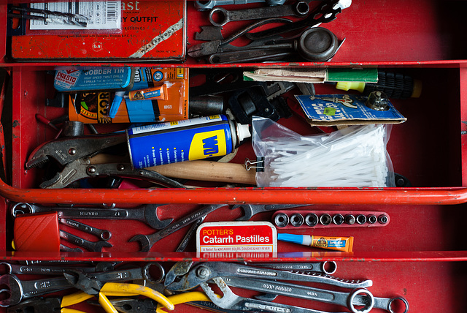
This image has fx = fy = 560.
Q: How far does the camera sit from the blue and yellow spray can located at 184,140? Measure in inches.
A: around 25.5 in
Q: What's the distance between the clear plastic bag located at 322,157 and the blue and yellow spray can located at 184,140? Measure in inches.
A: around 6.6 in
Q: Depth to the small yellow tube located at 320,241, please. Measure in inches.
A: around 26.3 in
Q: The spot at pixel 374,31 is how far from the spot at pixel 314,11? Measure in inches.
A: around 2.9 in
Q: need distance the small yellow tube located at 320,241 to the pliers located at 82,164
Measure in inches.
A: around 11.8 in
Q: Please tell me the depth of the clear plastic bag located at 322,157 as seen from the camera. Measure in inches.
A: around 26.4 in
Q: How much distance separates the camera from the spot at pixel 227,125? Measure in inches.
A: around 25.8 in
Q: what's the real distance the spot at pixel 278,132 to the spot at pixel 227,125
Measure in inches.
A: around 2.9 in
